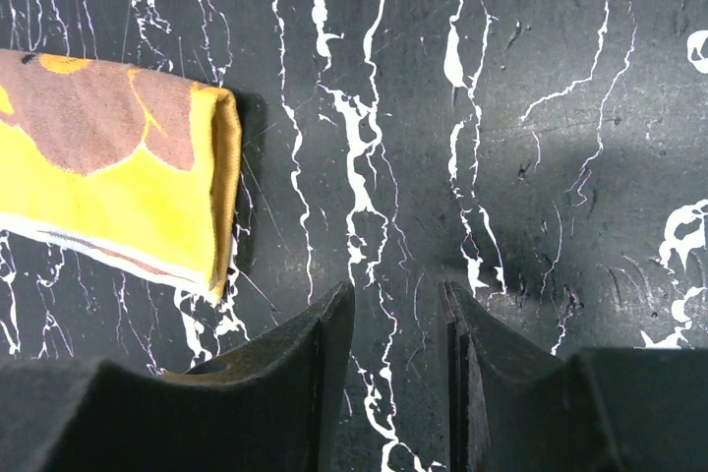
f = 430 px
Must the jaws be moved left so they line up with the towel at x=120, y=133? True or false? true
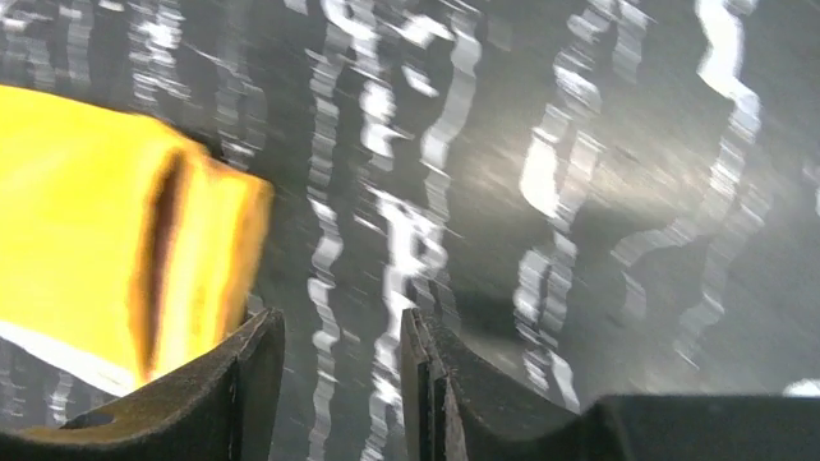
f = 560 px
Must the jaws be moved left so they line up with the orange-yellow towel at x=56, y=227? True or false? true
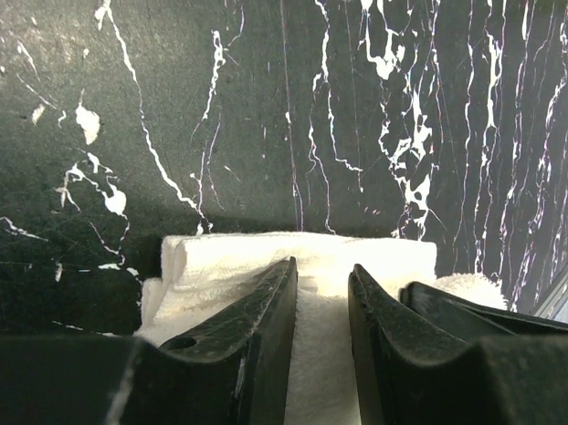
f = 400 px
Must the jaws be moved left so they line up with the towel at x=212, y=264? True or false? true
